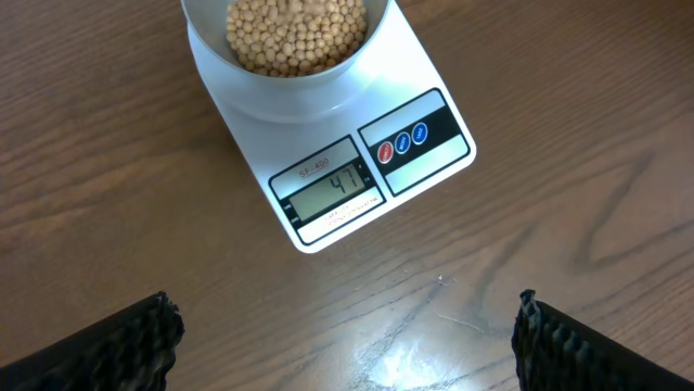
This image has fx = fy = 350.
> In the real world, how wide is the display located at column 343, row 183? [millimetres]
About 18 mm across.
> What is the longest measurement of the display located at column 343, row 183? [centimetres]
5.1 cm, roughly.
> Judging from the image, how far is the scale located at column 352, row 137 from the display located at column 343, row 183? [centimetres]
roughly 3.3 cm
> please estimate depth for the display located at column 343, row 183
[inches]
That's 9.9 in.
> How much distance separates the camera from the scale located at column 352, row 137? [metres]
About 0.251 m.
